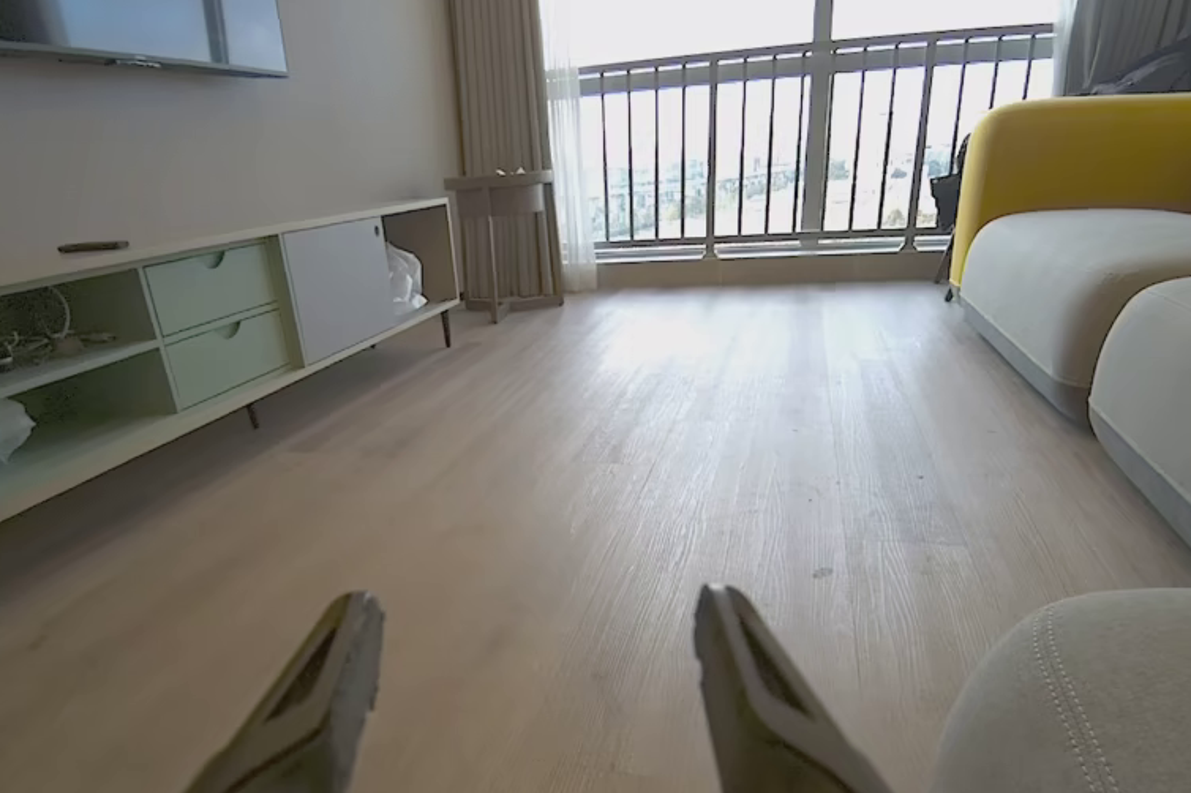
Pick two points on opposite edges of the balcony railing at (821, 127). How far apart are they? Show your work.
Real size ≈ 82.2 cm
Edges: (814, 44), (832, 242)
Size in the image = √((832 − 814)² + (242 − 44)²) = 199 px
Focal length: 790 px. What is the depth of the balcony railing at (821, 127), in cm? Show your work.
Depth = focal length × real size ÷ size in the image = 790 × 82.2 ÷ 199 = 326.3 cm
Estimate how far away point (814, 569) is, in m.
1.174
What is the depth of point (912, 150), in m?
3.298
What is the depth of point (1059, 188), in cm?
230.8
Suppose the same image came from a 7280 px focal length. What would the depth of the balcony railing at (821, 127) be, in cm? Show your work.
Depth = focal length × real size ÷ size in the image = 7280 × 82.2 ÷ 199 = 3007.1 cm
